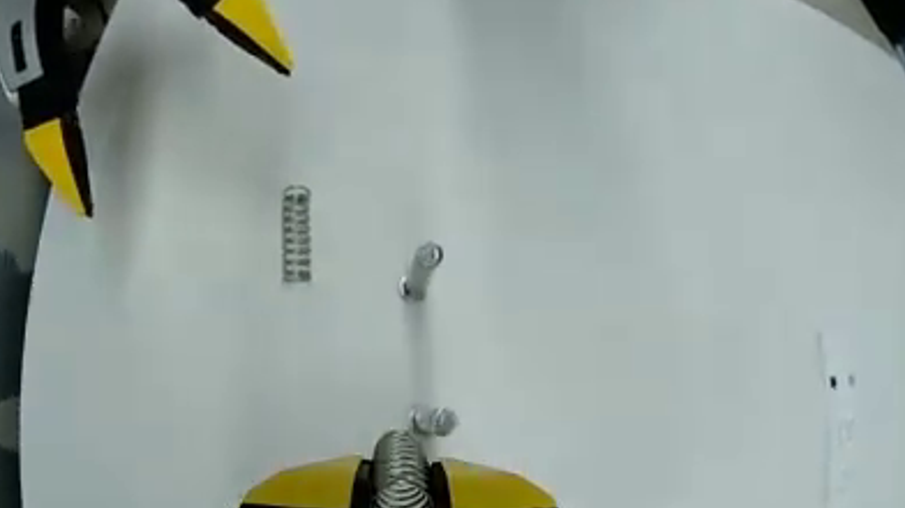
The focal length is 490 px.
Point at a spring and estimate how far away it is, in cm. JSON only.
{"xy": [296, 195], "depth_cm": 27.1}
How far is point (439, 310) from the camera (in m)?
0.262
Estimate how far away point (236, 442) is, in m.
0.230
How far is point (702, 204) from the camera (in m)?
0.302
